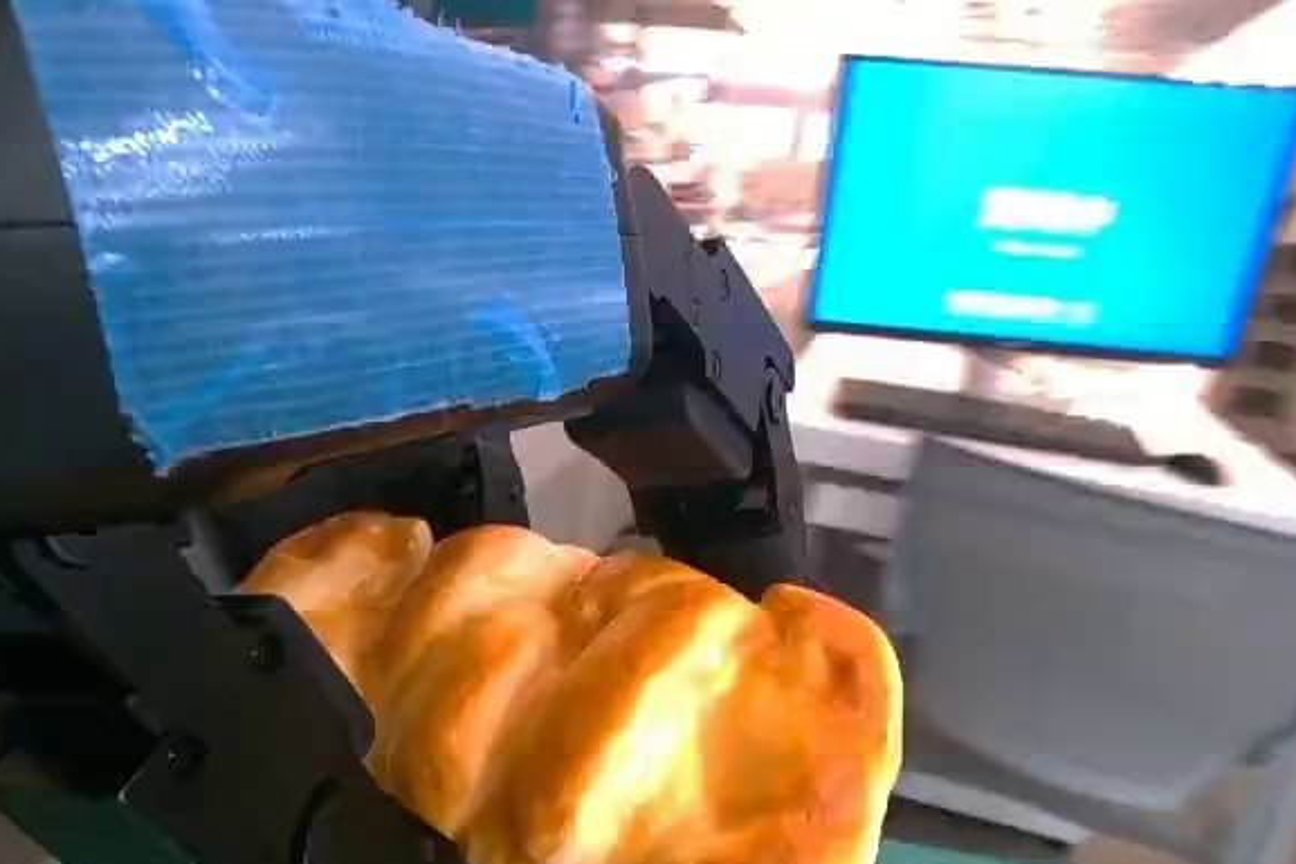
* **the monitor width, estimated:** 32.0 cm
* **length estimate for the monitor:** 53.0 cm
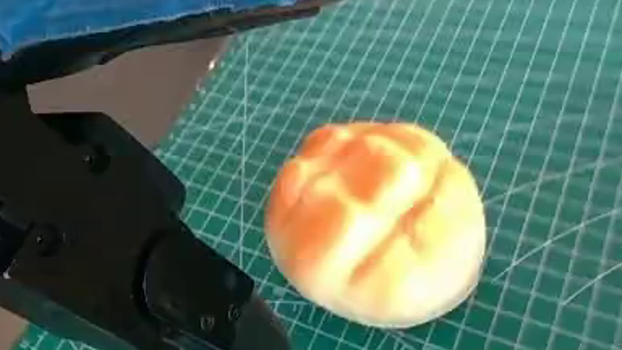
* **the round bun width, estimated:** 7.4 cm
